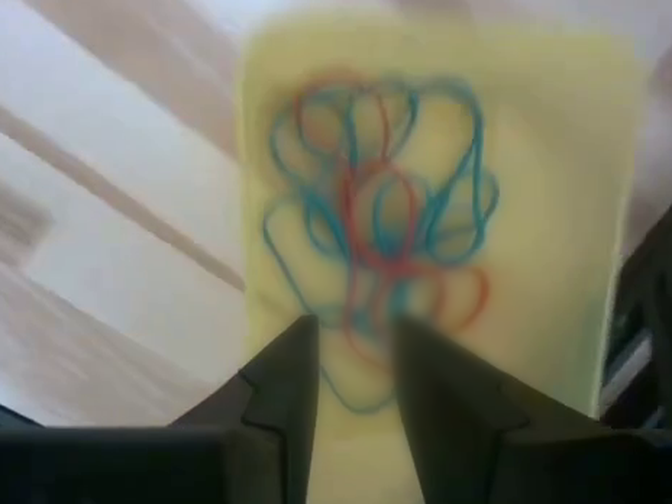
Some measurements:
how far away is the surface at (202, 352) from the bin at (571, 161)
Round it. around 19 cm
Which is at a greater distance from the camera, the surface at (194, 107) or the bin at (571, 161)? the bin at (571, 161)
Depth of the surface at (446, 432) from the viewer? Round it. around 8 cm
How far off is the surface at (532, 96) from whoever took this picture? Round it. around 22 cm
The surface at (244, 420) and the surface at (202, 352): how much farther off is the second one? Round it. around 15 cm
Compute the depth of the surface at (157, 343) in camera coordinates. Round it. around 20 cm
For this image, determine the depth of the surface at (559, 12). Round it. around 21 cm
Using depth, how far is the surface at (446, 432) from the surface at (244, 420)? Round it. around 3 cm
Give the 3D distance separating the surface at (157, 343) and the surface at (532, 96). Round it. around 20 cm
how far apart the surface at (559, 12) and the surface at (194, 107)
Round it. around 16 cm
